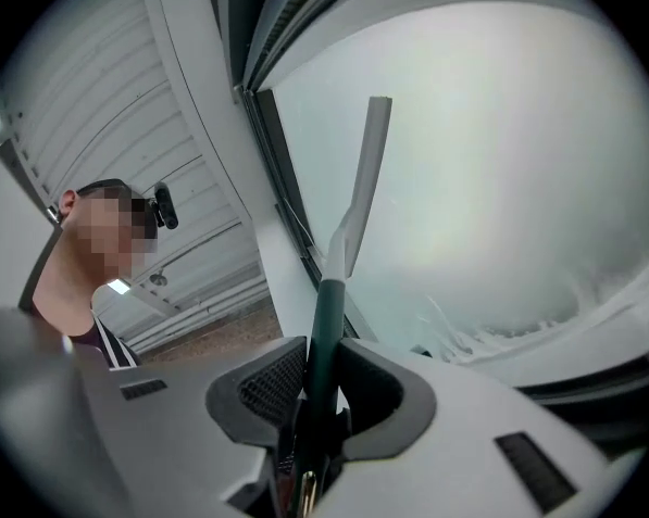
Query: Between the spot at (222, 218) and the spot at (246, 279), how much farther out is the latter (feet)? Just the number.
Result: 1.7
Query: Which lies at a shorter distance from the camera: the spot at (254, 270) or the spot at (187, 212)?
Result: spot at (187, 212)
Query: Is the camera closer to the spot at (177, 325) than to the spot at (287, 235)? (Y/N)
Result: N
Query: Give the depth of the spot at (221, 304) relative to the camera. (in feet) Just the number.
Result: 6.0
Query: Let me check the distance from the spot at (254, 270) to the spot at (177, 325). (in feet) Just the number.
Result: 4.4
